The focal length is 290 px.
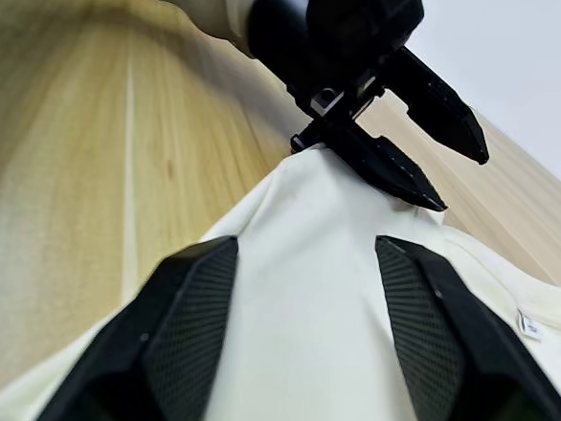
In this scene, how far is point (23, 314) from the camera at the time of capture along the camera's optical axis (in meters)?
0.08

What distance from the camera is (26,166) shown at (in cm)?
11.2

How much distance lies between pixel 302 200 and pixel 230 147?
0.06 meters

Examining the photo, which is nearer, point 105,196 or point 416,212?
point 105,196

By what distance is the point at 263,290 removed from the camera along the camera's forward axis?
0.11 metres

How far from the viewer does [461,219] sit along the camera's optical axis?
23.4 centimetres

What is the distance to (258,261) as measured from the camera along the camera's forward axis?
11.3cm

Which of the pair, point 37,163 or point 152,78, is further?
point 152,78

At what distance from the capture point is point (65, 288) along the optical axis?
0.292 ft

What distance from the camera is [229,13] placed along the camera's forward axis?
173 millimetres

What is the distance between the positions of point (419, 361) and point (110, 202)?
119mm

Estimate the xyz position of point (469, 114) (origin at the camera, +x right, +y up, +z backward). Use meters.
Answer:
(0.111, 0.057, -0.175)

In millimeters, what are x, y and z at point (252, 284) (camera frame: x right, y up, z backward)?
(-10, -27, -105)

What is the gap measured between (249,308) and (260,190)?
5.9 cm

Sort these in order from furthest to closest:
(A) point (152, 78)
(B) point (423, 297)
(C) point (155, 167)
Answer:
(A) point (152, 78)
(C) point (155, 167)
(B) point (423, 297)

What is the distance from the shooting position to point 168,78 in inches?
7.81

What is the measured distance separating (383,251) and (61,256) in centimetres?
10.6

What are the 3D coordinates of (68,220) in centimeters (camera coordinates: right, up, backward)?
(-7.7, -0.4, -10.4)

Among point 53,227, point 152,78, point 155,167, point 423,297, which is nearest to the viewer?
point 423,297

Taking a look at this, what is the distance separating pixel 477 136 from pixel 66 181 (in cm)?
21.2

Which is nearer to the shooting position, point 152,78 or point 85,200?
point 85,200

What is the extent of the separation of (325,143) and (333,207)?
2.17 inches

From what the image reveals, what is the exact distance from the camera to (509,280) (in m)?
0.19
